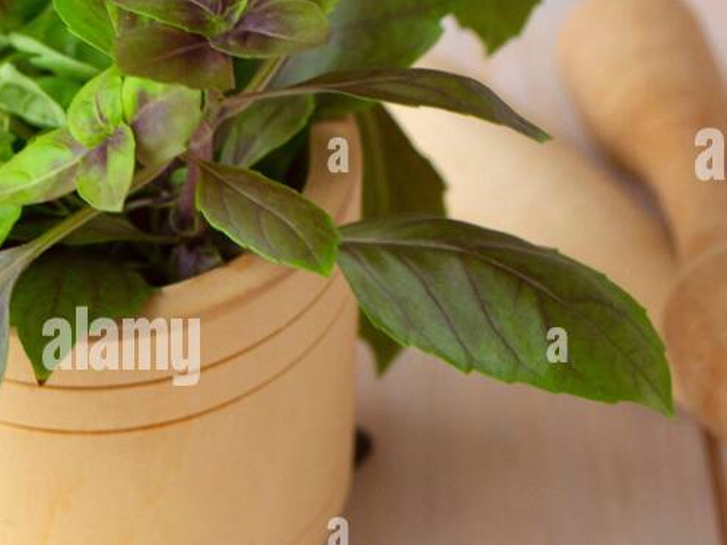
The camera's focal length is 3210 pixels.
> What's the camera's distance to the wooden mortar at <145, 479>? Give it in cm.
51.9 cm
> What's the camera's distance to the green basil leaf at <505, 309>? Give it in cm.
49.3 cm
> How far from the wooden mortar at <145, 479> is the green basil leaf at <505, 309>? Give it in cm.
6.7 cm
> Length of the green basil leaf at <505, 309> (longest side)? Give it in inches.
2.1 in
